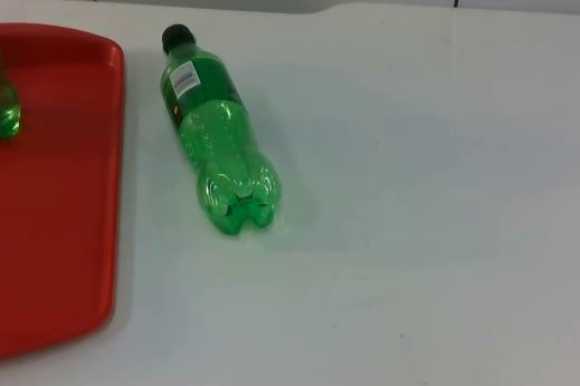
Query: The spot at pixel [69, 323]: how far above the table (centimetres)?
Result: 0.0 centimetres.
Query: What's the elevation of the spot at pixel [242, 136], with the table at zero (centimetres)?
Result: 4.6 centimetres.
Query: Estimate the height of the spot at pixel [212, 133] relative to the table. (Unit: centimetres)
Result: 5.1 centimetres.
